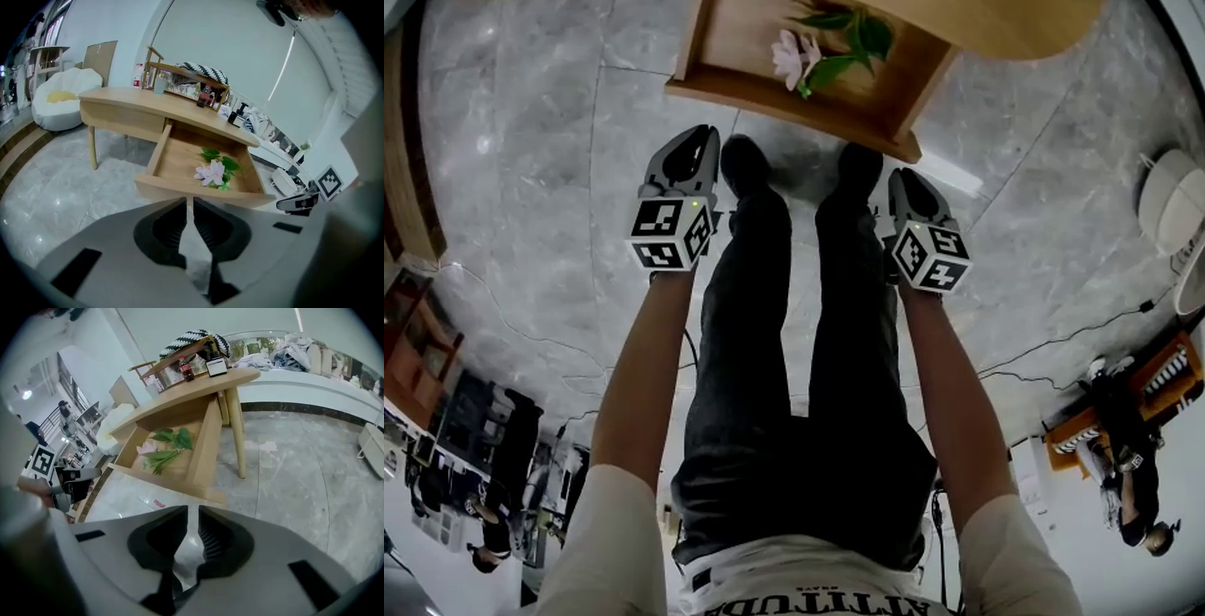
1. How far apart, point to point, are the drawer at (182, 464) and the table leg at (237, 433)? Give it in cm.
~23.9 centimetres
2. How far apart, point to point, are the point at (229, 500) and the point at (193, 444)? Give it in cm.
~34.5 centimetres
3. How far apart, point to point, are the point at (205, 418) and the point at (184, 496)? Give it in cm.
~46.7 centimetres
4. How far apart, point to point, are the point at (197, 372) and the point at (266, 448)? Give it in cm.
~110.7 centimetres
